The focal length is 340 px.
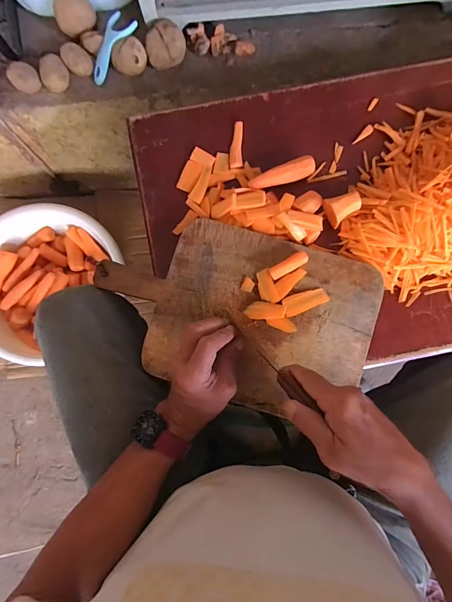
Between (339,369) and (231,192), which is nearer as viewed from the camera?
(339,369)

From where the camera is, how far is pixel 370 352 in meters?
0.477

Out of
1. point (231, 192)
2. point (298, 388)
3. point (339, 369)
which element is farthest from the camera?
point (231, 192)

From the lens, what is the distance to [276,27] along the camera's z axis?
2.153ft

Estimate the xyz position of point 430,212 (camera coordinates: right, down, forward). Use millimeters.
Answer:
(275, -118, 450)

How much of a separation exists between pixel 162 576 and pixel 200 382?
0.170m

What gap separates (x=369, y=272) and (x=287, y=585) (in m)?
0.375

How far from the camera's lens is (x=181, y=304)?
1.553 ft

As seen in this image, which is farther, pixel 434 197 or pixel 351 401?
pixel 434 197

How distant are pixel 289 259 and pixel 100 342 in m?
0.274

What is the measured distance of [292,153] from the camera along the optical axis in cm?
52.9

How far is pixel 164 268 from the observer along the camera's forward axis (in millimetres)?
507

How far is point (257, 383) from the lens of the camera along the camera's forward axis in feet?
1.460

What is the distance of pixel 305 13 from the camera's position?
65.1 centimetres

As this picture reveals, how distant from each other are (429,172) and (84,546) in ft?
2.061

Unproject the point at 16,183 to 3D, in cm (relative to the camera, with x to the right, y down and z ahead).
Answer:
(-52.4, -29.4, 89.3)

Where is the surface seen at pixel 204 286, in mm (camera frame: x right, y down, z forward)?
(-29, -19, 475)

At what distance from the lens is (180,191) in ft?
1.711

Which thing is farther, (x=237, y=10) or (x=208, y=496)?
(x=237, y=10)

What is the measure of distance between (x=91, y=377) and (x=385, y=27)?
0.795m

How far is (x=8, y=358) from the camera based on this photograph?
0.838 meters

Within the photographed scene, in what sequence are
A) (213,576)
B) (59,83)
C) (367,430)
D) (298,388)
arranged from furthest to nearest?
(59,83) → (298,388) → (367,430) → (213,576)

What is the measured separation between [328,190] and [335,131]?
0.098m
